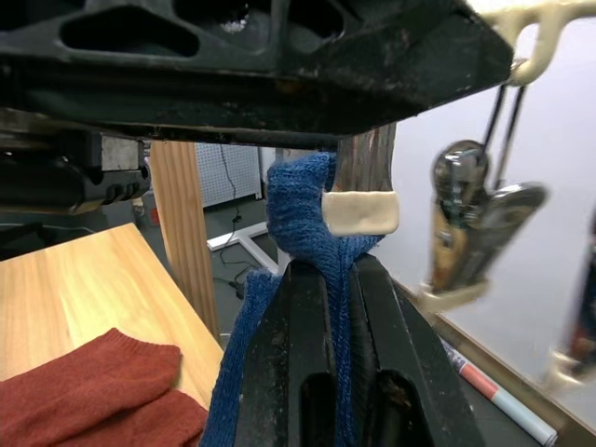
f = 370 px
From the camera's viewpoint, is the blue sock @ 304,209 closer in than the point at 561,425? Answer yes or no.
Yes.
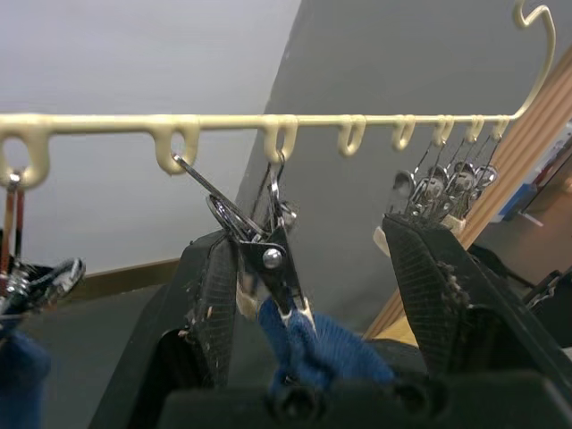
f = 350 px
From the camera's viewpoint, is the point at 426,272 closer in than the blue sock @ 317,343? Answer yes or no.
Yes.
